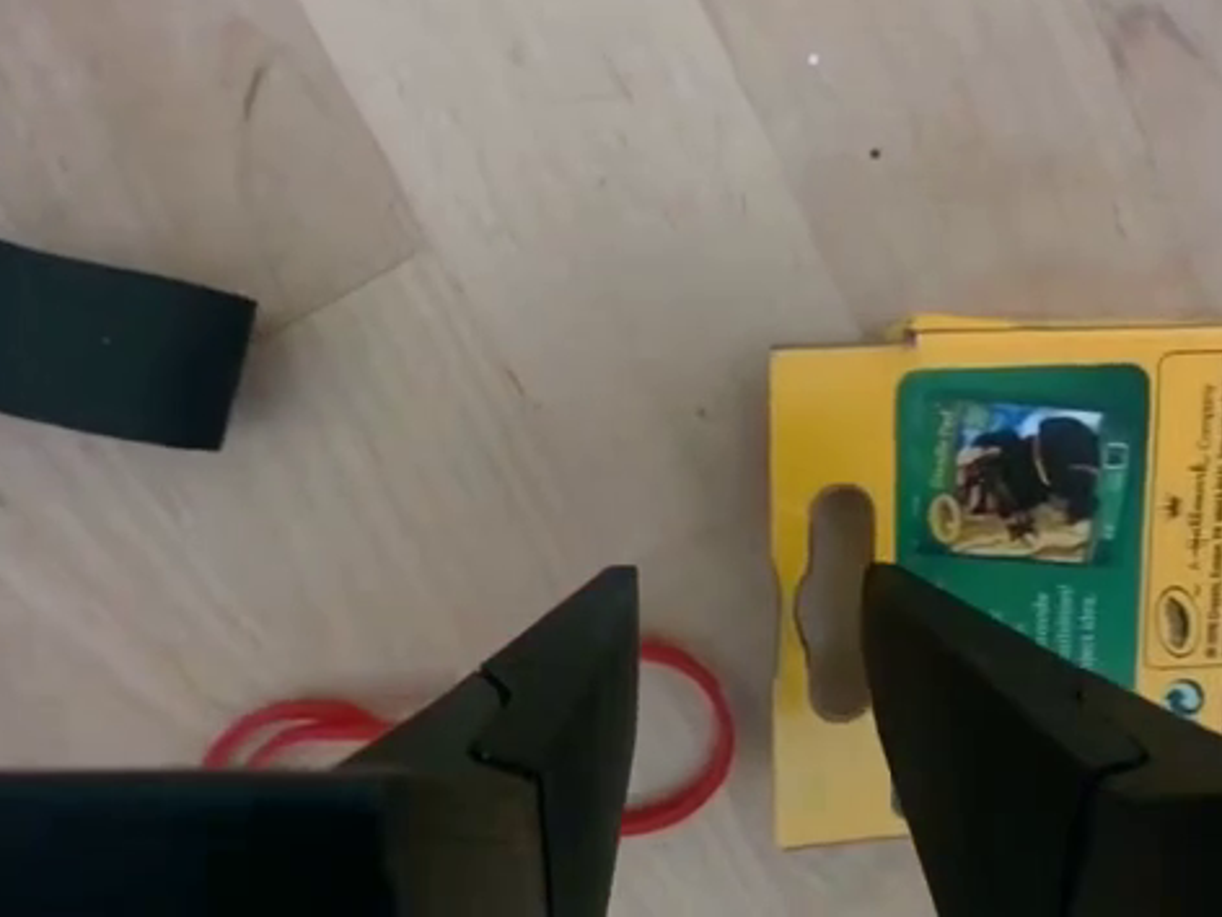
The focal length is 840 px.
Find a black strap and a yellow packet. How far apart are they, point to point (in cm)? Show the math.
Black strap: at (29, 322), depth: about 10.0 cm
Yellow packet: at (1130, 581), depth: about 11.0 cm
Offset in the image plane: about 14.2 cm
Depth offset = 11.0 - 10.0 = 1.0 cm
Distance = sqrt(offset in the image plane^2 + depth offset^2) = sqrt(14.2^2 + 1.0^2) = 14.2 cm
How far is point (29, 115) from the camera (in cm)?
10.9
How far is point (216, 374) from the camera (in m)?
0.102
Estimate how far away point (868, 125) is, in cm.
11.3
